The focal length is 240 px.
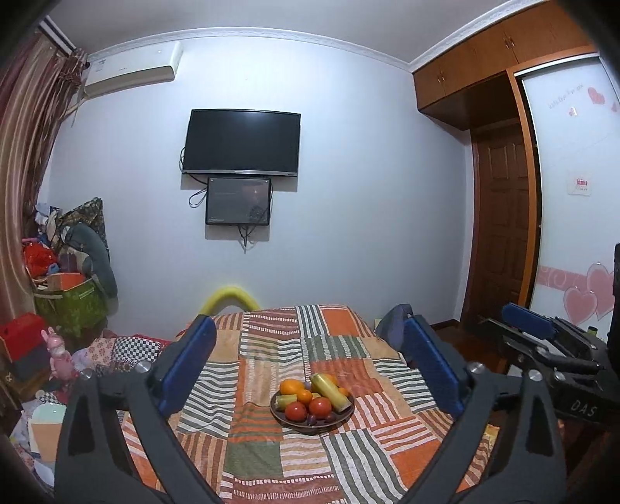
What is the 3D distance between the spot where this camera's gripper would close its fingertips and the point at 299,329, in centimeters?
71.9

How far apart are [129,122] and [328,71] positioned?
5.027ft

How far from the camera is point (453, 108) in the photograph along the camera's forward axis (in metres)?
1.47

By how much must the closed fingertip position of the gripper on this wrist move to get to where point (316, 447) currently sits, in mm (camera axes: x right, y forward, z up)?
(10, 213, -347)

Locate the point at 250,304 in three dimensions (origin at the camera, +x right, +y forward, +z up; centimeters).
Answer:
(-40.0, 150.3, -35.4)

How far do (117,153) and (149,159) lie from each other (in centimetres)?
29.7

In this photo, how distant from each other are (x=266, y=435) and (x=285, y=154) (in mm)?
1420

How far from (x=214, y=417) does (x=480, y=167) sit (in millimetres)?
2556

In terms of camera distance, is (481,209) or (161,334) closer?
(161,334)

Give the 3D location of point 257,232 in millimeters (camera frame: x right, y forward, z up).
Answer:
(-343, 1489, 111)

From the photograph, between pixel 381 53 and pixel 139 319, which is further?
pixel 381 53

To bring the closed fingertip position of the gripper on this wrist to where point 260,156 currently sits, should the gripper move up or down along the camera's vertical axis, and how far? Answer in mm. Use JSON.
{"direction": "up", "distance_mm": 608}

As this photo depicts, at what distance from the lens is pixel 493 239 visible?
5.485ft

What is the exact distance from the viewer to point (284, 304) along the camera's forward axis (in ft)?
5.24

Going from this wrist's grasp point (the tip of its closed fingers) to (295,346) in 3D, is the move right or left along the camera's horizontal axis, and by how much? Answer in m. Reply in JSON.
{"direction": "left", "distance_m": 0.049}

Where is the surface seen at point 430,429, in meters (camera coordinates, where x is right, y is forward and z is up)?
(0.255, 0.351, -0.382)

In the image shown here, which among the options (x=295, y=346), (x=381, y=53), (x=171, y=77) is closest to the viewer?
(x=295, y=346)

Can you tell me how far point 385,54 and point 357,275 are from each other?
1.92 m

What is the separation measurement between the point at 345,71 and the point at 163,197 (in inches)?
64.69

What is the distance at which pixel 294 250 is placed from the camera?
156.8 cm

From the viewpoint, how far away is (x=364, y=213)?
1.67m

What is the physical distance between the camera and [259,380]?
55.6cm

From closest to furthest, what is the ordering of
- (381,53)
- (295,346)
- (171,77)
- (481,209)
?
(295,346) < (171,77) < (381,53) < (481,209)

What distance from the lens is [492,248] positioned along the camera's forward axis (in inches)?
65.98

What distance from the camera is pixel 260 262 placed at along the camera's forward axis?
152.0 centimetres

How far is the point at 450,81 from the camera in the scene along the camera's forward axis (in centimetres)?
122.8
